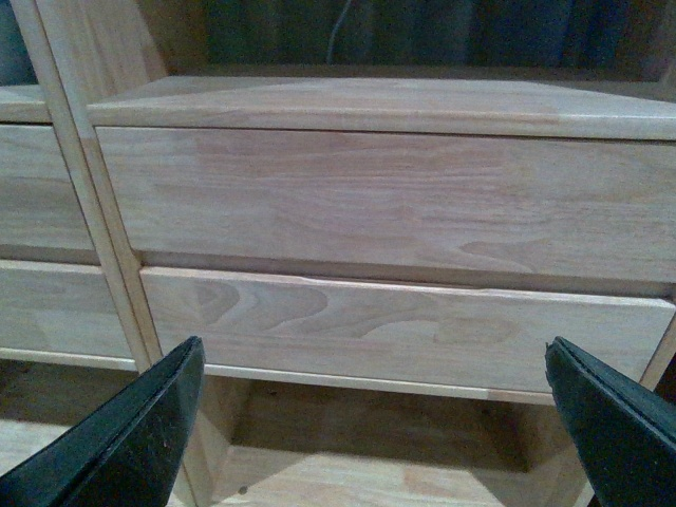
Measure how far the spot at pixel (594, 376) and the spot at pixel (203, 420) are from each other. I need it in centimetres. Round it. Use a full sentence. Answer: A string stretched from the spot at pixel (594, 376) to the spot at pixel (203, 420) would measure 72 cm.
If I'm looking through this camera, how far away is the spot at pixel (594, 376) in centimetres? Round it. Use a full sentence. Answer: The spot at pixel (594, 376) is at a depth of 8 cm.
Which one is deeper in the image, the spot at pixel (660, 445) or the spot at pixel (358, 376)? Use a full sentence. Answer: Looking at the spot at pixel (358, 376) and the spot at pixel (660, 445), the one further back is the spot at pixel (358, 376).
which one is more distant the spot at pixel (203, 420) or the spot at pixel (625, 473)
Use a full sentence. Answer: Between the spot at pixel (625, 473) and the spot at pixel (203, 420), the one that lies farther from the camera is the spot at pixel (203, 420).
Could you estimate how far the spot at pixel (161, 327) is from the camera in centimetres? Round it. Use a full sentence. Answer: The picture puts the spot at pixel (161, 327) at a depth of 51 cm.
